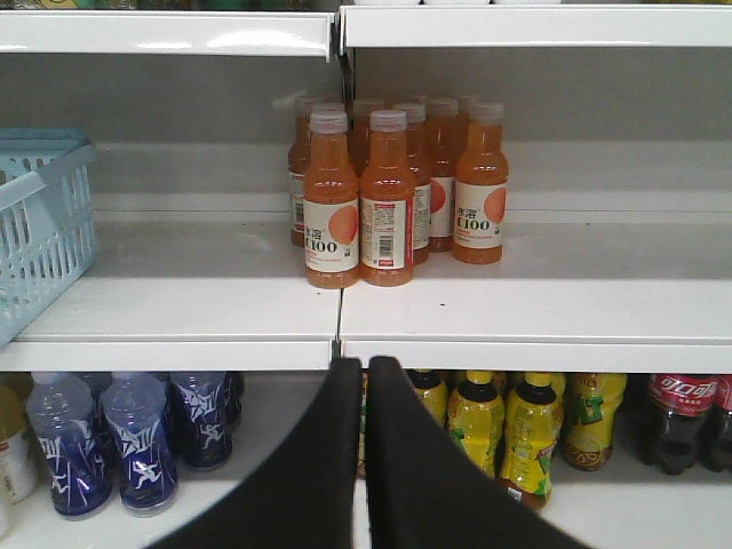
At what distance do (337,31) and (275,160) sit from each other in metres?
0.41

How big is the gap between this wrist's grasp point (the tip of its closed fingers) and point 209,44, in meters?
0.40

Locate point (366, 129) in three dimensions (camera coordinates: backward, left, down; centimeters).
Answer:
(-64.4, -0.2, -14.6)

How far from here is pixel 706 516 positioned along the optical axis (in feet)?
2.38

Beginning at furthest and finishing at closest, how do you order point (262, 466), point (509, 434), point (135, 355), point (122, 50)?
point (509, 434), point (135, 355), point (122, 50), point (262, 466)

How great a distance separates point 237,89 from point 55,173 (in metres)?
0.30

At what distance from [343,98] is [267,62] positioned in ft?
0.38

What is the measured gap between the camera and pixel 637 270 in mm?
705

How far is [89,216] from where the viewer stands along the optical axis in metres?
0.69

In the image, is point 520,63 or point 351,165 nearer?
point 351,165

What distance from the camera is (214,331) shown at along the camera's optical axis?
1.881 feet

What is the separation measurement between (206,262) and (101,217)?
24.7 cm

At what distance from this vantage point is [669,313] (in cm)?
60.5

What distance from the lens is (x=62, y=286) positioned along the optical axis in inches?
25.05

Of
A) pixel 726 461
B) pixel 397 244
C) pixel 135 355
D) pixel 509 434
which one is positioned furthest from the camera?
pixel 726 461

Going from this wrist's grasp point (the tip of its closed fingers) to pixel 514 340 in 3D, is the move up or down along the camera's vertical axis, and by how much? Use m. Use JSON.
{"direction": "down", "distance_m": 0.052}

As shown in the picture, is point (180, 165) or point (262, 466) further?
point (180, 165)

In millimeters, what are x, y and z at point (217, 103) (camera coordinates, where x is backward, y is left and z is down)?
(-811, 210, -220)

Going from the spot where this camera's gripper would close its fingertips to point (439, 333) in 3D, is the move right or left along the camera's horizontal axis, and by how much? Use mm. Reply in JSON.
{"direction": "right", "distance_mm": 75}

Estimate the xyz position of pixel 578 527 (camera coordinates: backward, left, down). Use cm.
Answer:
(-71.0, -26.6, 33.8)

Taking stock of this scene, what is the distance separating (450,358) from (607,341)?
15.5 centimetres

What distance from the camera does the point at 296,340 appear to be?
0.56 meters

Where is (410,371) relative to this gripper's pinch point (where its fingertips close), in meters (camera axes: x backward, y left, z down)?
(-0.585, -0.056, 0.112)

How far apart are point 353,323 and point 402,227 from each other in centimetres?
12.6

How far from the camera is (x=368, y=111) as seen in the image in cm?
67.5

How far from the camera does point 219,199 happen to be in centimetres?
86.3
